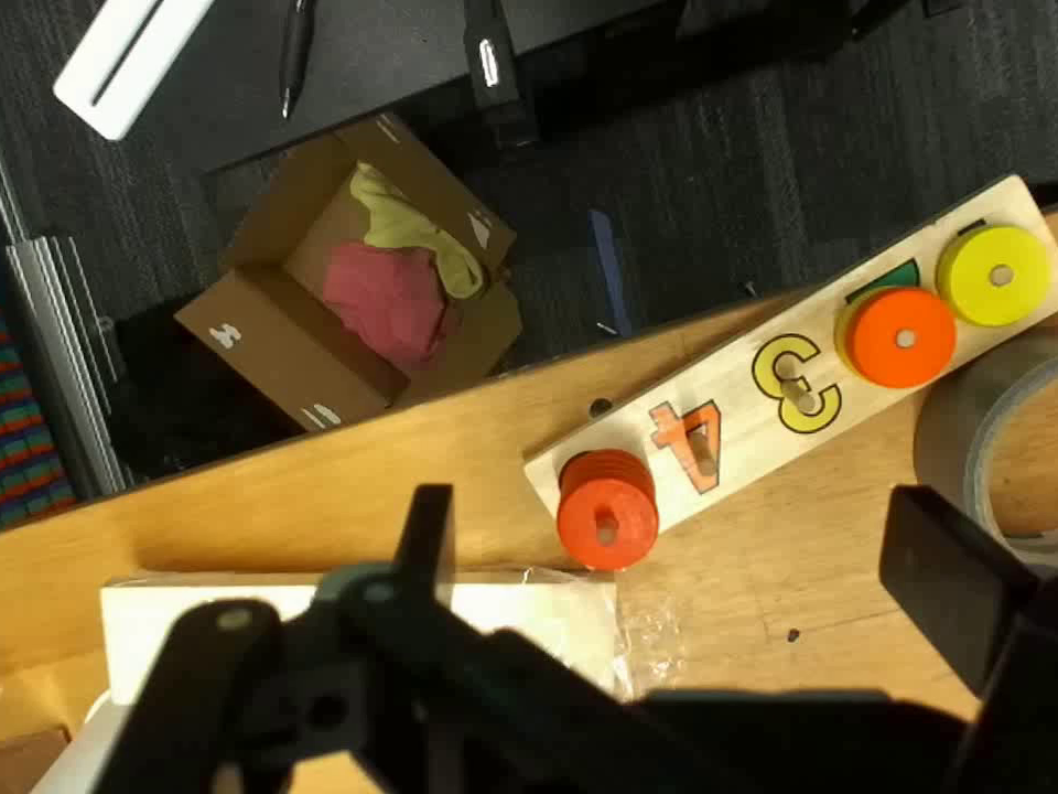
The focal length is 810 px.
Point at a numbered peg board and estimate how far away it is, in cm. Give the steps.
Location: (764, 422)
Edge pixels: (770, 319), (836, 435)
Apparent span = sqrt((836 - 770)^2 + (435 - 319)^2) = 133 px
Real span: about 5.5 cm
Distance = focal length * real span / apparent span = 810 * 5.5 / 133 = 33.5 cm
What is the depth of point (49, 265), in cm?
124.2
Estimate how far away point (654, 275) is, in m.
1.16
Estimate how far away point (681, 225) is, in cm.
113.5
